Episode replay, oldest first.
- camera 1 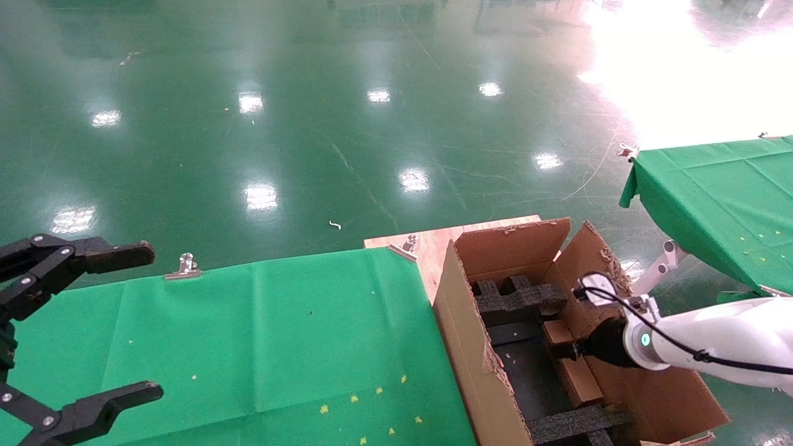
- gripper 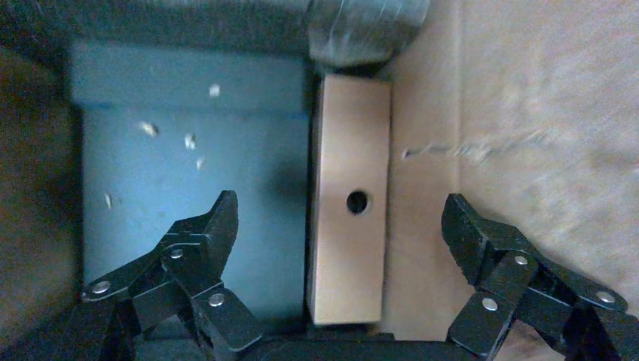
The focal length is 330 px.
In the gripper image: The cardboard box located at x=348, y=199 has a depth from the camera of 8.5 inches.
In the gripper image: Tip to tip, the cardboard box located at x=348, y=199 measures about 6.4 inches.
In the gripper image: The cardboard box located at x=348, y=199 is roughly 1.8 inches across.
